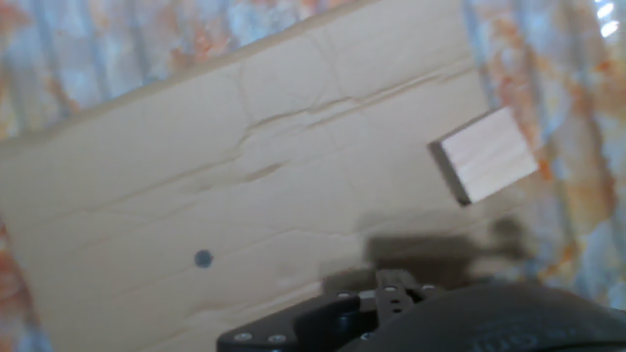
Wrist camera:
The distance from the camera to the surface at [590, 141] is 43 centimetres.
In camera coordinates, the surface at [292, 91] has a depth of 43 centimetres.
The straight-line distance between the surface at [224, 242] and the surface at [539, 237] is 31 centimetres.
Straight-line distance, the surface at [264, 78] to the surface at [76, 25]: 20 centimetres.
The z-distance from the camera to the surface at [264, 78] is 43 centimetres.
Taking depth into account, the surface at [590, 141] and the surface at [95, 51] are 49 centimetres apart.
